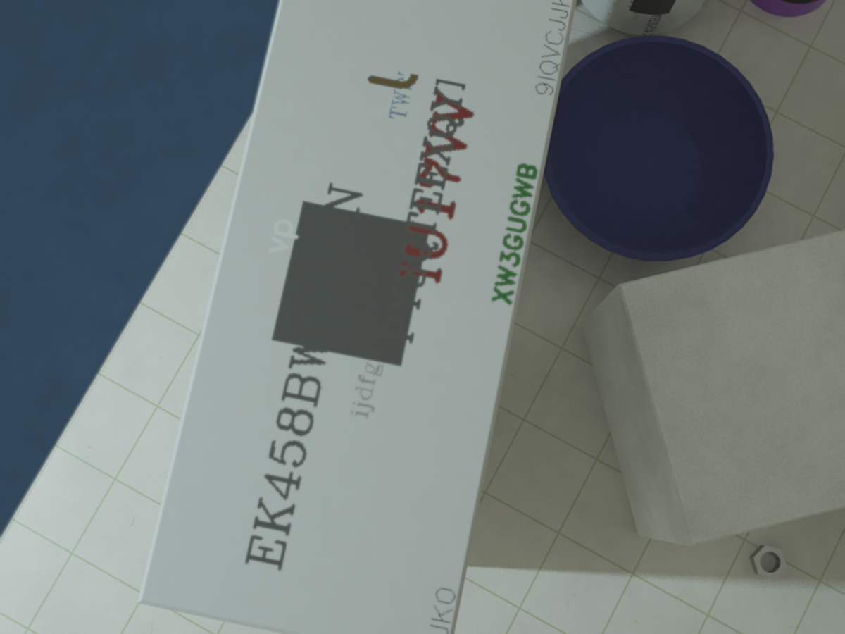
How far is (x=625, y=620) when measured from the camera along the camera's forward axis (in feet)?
1.602

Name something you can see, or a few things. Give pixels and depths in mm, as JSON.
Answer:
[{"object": "bowl", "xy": [658, 148], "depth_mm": 517}]

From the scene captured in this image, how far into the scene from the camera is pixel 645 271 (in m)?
0.512

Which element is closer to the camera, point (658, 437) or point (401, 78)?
point (401, 78)

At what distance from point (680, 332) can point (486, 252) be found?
0.697ft

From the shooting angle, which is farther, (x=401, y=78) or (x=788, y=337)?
(x=788, y=337)

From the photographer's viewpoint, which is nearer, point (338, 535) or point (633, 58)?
point (338, 535)

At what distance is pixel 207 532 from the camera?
206 mm

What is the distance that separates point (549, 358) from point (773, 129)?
0.494 ft

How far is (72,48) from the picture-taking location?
4.459 feet

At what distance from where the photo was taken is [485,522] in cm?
49.4

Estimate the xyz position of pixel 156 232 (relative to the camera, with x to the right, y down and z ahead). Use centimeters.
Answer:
(-31.3, -10.0, 132.5)

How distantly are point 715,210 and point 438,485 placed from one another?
13.07 inches

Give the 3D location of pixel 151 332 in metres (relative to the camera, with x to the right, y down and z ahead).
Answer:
(-0.122, 0.007, 0.507)

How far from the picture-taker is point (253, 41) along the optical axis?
1361 mm

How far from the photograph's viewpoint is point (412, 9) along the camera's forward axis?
0.221 meters

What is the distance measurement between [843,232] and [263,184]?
0.895ft

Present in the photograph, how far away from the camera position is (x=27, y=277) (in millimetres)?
1316
